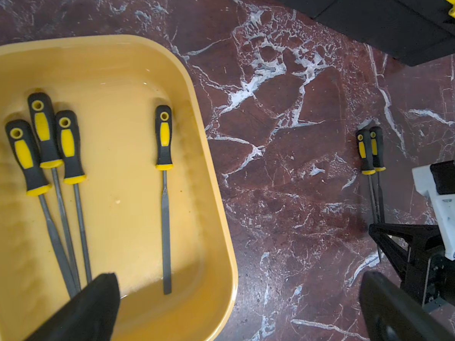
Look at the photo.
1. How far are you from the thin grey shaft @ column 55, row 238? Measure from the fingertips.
20.6 centimeters
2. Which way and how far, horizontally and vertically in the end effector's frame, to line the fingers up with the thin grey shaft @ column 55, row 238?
15.9 centimeters to the left, 8.5 centimeters down
